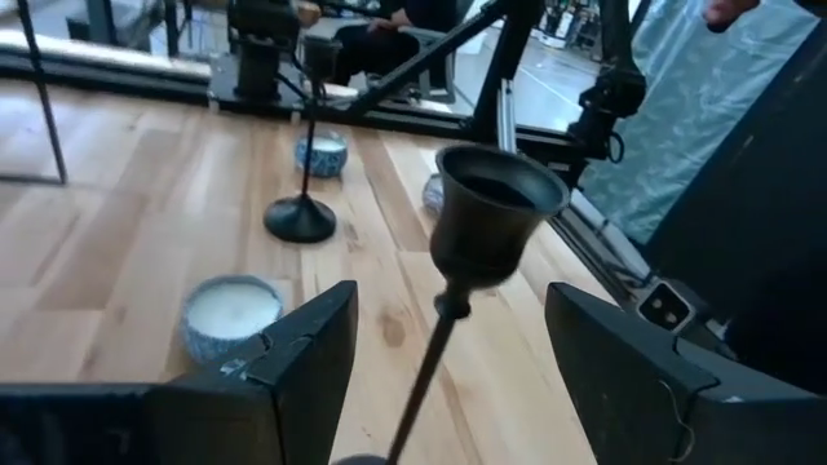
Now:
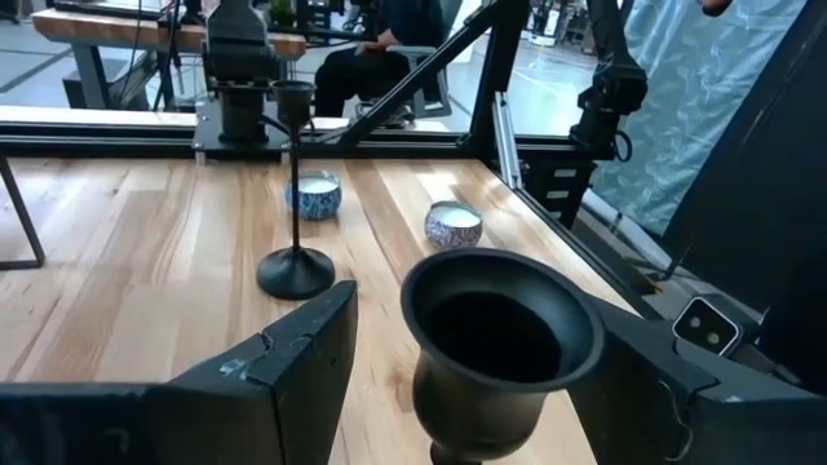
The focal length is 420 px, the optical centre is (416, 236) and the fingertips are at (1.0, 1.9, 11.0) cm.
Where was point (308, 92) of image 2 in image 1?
[334, 49]
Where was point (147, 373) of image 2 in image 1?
[160, 292]
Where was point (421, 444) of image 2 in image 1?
[404, 374]
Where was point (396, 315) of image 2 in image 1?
[390, 267]
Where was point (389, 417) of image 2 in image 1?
[377, 349]
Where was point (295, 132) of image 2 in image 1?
[316, 88]
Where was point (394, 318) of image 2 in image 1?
[389, 269]
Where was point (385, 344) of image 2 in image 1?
[378, 289]
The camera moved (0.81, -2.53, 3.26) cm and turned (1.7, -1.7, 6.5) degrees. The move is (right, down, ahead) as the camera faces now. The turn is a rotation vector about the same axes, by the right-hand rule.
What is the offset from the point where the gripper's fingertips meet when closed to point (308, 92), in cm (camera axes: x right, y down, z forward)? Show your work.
Match in image 1: (334, 49)
Lens distortion: small
Corrected for the turn = (334, 49) rotated by (-1.7, 1.7, -6.5) degrees = (328, 74)
Shift in x = 328 − 308 = 20 px
Pixels from centre = 328 − 416 = -88 px
Depth = (focal length × move right − pixels from centre × move ahead) ÷ shift = (420 × 0.81 − (-88) × 3.26) ÷ 20 = (340.2 − (-286.88)) ÷ 20 = 627.08 ÷ 20 = 31.4 cm
Right of the camera = (x − centre x) × depth ÷ focal length = (308 − 416) × 31.4 ÷ 420 = -8.1 cm
Down from the camera = (y − centre y) × depth ÷ focal length = (92 − 236) × 31.4 ÷ 420 = -10.8 cm
Offset = (right, down, depth) − fingertips = (-8.1, -10.8, 31.4) − (1.0, 1.9, 11.0) = (-9.1, -12.7, 20.4) cm
Between the fingers? no
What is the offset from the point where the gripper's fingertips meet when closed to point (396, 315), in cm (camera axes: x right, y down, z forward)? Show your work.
Match in image 1: (390, 267)
Lens distortion: small
Corrected for the turn = (390, 267) rotated by (-1.7, 1.7, -6.5) degrees = (407, 282)
Shift in y = 282 − 315 = -33 px
Pixels from centre = 282 − 236 = 46 px
Depth = (focal length × move down − pixels from centre × move ahead) ÷ shift = (420 × (-2.53) − 46 × 3.26) ÷ (-33) = (-1062.6 − 149.96) ÷ (-33) = -1212.56 ÷ (-33) = 36.7 cm
Right of the camera = (x − centre x) × depth ÷ focal length = (396 − 416) × 36.7 ÷ 420 = -1.7 cm
Down from the camera = (y − centre y) × depth ÷ focal length = (315 − 236) × 36.7 ÷ 420 = 6.9 cm
Offset = (right, down, depth) − fingertips = (-1.7, 6.9, 36.7) − (1.0, 1.9, 11.0) = (-2.7, 5.0, 25.7) cm
Between the fingers? no
